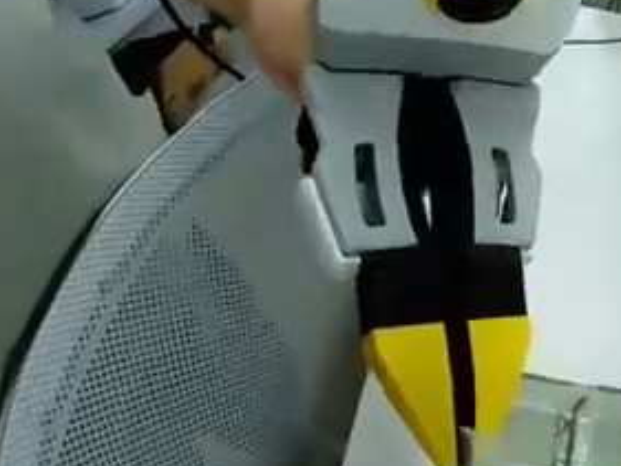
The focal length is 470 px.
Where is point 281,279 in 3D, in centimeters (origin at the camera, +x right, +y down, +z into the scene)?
(-1.9, 2.9, 30.3)

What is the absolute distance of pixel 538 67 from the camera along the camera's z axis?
5.20 inches

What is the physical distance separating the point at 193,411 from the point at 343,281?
142 mm

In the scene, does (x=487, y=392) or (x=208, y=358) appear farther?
(x=208, y=358)

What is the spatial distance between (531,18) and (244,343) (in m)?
0.24

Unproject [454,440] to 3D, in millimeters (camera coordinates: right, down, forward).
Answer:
(37, 58, 115)

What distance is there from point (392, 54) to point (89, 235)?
0.17 meters

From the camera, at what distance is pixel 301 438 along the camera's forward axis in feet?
0.95

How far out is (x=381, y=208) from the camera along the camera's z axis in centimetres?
13.3

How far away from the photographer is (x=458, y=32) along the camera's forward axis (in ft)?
0.39

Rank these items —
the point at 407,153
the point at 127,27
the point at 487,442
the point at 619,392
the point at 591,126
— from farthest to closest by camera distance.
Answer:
1. the point at 127,27
2. the point at 591,126
3. the point at 619,392
4. the point at 407,153
5. the point at 487,442

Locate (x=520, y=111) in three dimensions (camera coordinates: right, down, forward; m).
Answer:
(0.069, -0.044, 0.144)

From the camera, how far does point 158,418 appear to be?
0.24 metres

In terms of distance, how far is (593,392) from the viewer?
0.21m

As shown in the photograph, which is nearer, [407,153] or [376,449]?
[407,153]

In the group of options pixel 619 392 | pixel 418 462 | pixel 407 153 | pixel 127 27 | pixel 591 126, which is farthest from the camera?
pixel 127 27

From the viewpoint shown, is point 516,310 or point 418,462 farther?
point 418,462

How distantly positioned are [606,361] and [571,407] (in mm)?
51

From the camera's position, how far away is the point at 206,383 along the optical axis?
26.1cm

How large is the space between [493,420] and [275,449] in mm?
197

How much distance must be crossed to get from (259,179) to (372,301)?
0.592ft

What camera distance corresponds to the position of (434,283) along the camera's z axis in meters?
0.13

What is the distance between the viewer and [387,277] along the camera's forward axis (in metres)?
0.13
